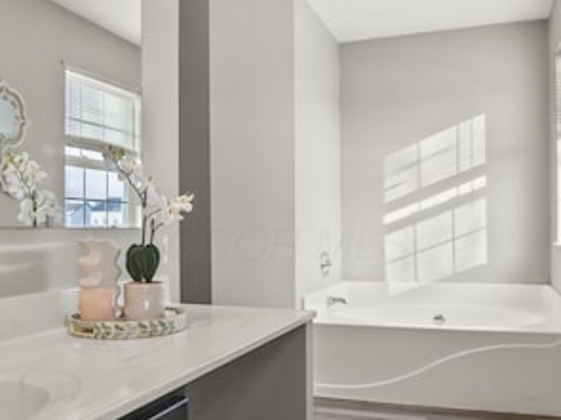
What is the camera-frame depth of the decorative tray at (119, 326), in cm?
146.5
